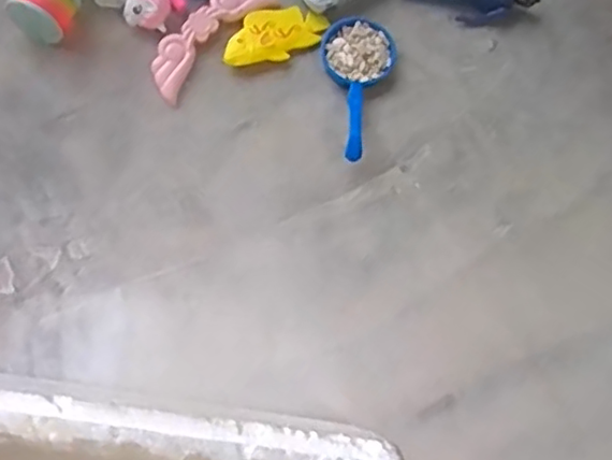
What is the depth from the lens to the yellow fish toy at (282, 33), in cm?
62.1
